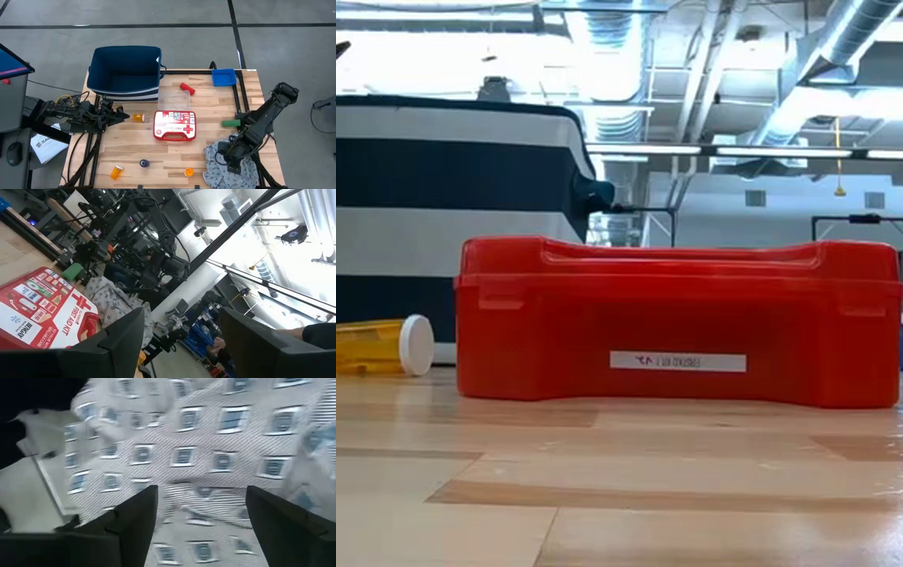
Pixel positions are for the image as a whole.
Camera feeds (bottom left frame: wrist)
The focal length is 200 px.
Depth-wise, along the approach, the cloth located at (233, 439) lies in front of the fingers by 23 millimeters.
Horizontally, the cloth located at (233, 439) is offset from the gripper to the right.
